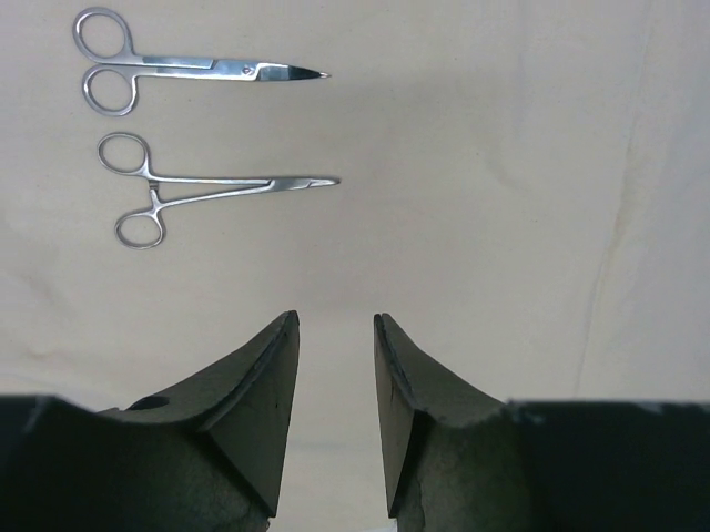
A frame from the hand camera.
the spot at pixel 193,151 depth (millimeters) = 256
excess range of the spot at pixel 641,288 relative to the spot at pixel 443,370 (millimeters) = 242
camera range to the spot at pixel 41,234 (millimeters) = 260
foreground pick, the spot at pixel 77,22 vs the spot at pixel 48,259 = spot at pixel 77,22
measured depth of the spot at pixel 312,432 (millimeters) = 341
